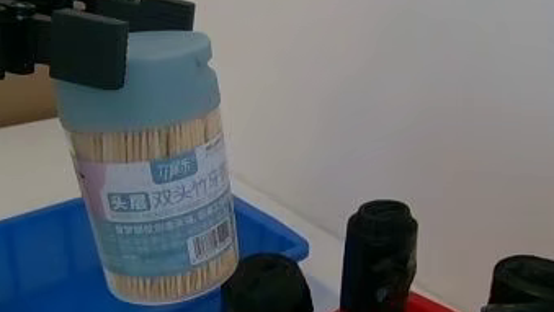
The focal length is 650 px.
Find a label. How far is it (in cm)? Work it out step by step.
Position in the image: (162, 213)
Endpoints: (92, 222), (231, 199)
Size in the image = √((231 - 92)² + (222 - 199)²) = 141 px
Physical size ≈ 4.5 cm
Depth = focal length · physical size / size in the image = 650 · 4.5 / 141 = 20.7 cm
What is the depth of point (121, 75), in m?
0.174
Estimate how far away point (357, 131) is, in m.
0.594
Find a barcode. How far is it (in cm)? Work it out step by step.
Position in the image: (209, 244)
Endpoints: (189, 253), (231, 233)
Size in the image = √((231 - 189)² + (253 - 233)²) = 47 px
Physical size ≈ 1.6 cm
Depth = focal length · physical size / size in the image = 650 · 1.6 / 47 = 22.1 cm
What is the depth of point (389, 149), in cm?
57.1
